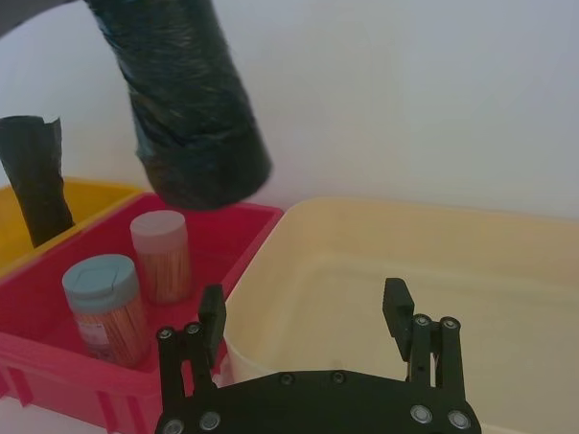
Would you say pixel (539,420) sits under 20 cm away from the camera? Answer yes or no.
No.

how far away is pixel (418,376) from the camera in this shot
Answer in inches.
Roughly 5.1 in.

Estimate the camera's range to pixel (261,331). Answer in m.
Roughly 0.328 m.

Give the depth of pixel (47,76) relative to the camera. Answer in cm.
Roughly 46.3 cm.

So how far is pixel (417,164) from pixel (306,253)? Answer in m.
Roughly 0.151 m.

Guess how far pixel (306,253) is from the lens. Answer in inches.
Roughly 16.7 in.

